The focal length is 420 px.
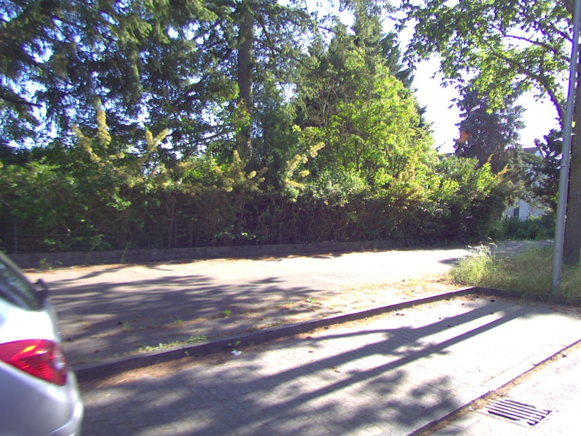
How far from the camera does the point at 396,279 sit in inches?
307

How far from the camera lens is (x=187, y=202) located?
31.6 feet

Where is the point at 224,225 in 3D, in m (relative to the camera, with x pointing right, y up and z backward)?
(-1.60, -0.18, -10.15)

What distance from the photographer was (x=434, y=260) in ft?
35.5

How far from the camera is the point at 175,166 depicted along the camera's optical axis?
30.6 feet

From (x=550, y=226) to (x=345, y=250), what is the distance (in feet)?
62.0

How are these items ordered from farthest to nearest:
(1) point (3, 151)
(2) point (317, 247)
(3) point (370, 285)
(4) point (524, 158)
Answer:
(4) point (524, 158) > (2) point (317, 247) > (1) point (3, 151) > (3) point (370, 285)

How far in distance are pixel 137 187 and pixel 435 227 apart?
1068 centimetres

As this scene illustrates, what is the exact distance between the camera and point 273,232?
11.3 m

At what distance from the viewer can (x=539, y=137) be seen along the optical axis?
3123cm

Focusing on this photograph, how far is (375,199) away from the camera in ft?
43.8

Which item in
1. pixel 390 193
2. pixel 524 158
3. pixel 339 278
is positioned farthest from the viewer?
pixel 524 158

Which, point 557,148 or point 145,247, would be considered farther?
point 557,148

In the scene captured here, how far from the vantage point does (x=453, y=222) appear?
16250 millimetres

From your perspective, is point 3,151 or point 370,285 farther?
point 3,151

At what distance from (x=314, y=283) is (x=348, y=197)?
6.21 metres

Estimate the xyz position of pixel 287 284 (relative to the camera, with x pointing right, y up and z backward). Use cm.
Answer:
(-5, -105, -685)

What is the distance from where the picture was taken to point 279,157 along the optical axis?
1181 cm

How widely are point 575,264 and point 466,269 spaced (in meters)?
2.87

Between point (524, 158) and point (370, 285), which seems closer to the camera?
point (370, 285)

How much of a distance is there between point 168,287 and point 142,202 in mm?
4633

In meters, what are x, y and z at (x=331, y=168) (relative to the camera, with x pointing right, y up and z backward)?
(1.26, 1.50, -13.21)

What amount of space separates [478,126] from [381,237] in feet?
90.6
